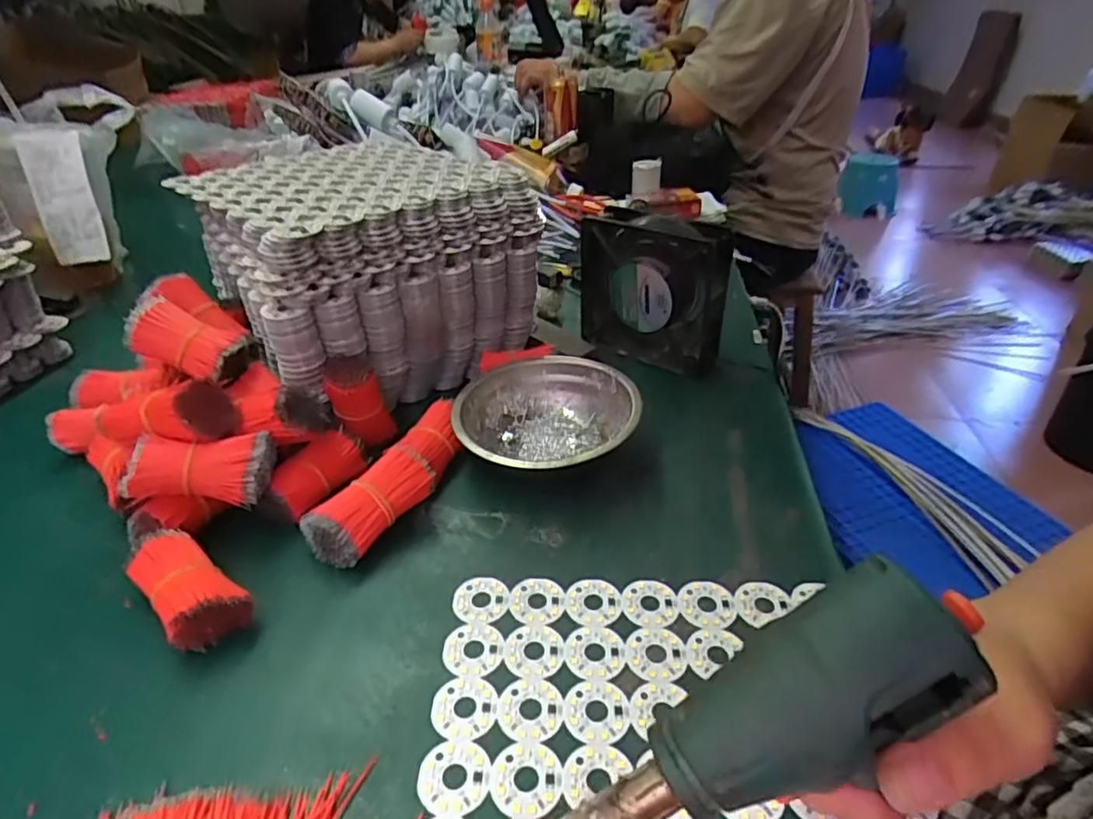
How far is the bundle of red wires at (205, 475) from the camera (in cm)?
36.0
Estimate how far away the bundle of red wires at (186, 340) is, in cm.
41.0
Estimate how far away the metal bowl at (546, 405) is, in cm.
44.0
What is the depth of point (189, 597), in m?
0.310
